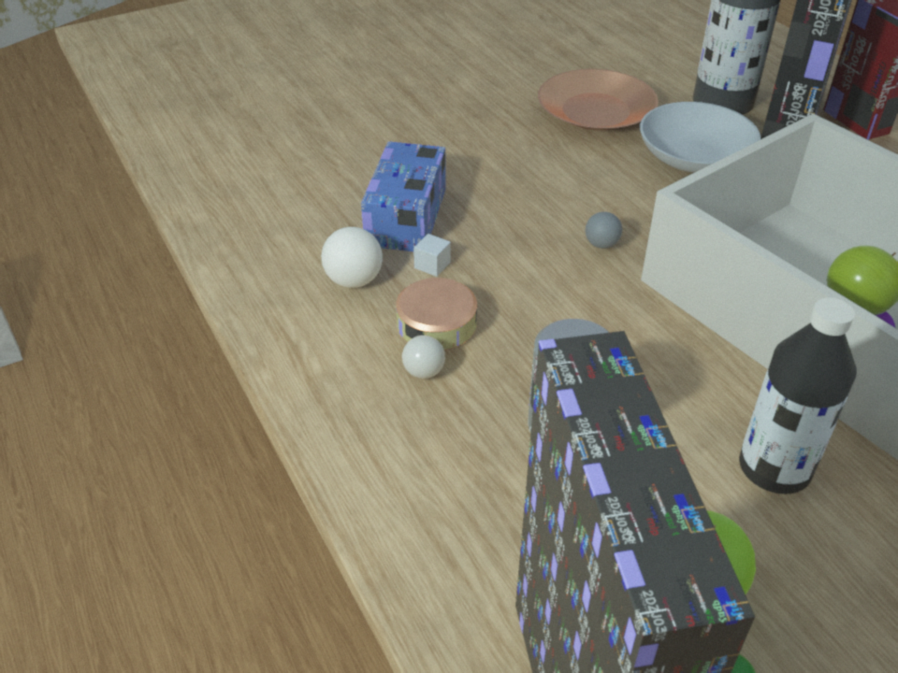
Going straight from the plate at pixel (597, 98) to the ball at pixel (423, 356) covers two feet.
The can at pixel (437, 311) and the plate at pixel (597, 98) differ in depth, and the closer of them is the can.
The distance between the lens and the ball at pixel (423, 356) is three feet.
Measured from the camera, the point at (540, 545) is two feet away.
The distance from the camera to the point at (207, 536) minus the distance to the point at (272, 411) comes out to two feet.
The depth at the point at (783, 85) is four feet.
